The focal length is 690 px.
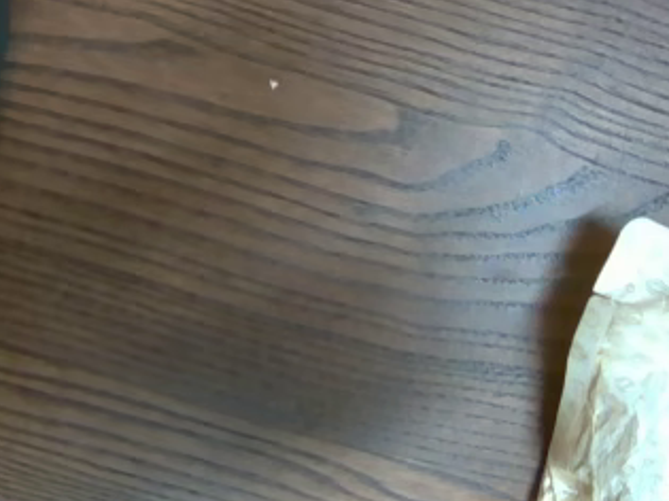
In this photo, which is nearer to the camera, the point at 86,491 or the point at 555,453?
the point at 555,453

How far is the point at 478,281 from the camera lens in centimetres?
24.6

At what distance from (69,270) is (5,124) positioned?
5.6cm

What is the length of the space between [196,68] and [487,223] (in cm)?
11.5

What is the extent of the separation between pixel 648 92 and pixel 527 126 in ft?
0.14

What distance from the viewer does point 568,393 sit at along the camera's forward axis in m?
0.22

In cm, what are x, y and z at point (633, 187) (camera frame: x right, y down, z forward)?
(10.5, -2.2, 24.2)

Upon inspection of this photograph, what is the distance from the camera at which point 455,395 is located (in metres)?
0.25

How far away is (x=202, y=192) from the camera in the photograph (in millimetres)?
247

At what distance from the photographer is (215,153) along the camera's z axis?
246 mm

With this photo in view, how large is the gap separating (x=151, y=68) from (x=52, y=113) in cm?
3.9

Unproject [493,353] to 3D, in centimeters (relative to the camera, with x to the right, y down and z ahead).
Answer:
(5.8, 3.8, 24.7)

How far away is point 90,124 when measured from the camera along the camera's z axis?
246 millimetres

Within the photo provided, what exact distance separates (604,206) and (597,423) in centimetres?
7.7

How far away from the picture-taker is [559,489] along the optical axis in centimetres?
23.7

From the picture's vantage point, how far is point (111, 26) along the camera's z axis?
9.61 inches

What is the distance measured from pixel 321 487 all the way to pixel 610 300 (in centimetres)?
12.3

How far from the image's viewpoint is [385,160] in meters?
0.24

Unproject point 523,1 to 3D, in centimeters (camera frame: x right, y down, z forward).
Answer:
(6.4, -8.4, 23.9)
